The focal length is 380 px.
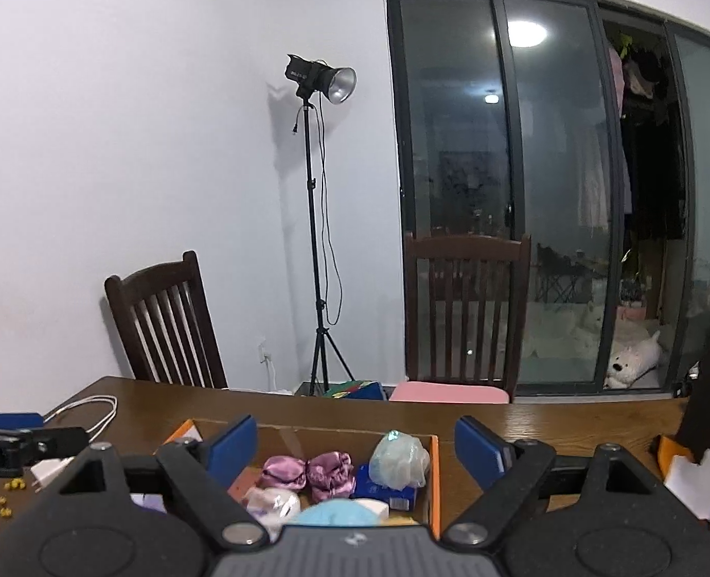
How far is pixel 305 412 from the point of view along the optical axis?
0.604 meters

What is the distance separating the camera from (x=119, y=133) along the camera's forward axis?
0.828 metres

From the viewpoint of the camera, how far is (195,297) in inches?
44.35

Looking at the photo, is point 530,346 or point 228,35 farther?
point 530,346

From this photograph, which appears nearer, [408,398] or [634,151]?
[408,398]

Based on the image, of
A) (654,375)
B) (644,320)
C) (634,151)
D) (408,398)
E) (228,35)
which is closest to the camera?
(408,398)

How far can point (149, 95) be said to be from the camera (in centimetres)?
92.2

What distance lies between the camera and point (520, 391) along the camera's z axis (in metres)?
1.994

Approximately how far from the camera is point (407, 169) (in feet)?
6.079

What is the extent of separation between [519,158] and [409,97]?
0.639m

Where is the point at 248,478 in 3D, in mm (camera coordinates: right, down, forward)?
(-127, 219, 396)

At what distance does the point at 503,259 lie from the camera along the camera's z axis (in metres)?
1.091

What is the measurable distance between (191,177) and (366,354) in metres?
1.279

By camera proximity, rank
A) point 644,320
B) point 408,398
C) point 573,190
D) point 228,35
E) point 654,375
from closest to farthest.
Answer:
1. point 408,398
2. point 228,35
3. point 573,190
4. point 654,375
5. point 644,320

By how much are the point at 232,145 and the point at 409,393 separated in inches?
45.97

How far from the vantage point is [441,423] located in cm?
54.3

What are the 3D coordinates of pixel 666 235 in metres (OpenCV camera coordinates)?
(2.550, -0.527, 2.356)

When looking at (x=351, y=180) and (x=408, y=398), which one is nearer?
(x=408, y=398)

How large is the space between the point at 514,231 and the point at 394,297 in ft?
2.307

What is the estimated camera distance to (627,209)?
2238mm

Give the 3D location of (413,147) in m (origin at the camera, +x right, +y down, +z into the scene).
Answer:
(0.299, -0.729, 1.866)

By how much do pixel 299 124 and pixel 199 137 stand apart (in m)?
0.639

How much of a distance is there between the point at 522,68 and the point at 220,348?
1965 millimetres
